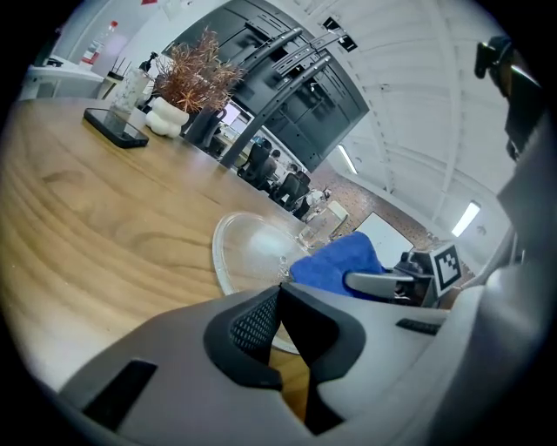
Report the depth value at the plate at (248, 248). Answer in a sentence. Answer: It's roughly 18.1 centimetres from the lens.
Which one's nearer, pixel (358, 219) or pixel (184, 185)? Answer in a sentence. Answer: I'd say pixel (184, 185).
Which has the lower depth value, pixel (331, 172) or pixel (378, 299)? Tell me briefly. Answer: Should be pixel (378, 299).
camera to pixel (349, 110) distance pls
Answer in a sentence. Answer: I'd estimate 64.1 centimetres.
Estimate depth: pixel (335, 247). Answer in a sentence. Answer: That's 19.9 centimetres.
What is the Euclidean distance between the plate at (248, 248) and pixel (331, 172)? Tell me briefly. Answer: Around 465.5 centimetres, point to point.
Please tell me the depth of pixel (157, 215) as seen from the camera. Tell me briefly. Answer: Roughly 10.8 centimetres.
